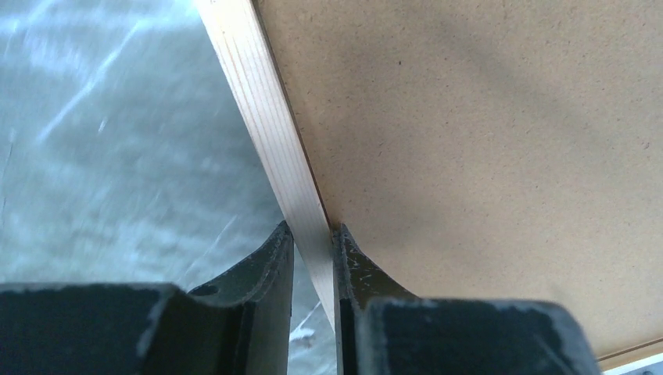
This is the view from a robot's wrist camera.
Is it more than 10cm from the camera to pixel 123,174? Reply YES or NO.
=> YES
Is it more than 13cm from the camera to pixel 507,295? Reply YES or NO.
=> YES
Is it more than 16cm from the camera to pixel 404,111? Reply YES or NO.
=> NO
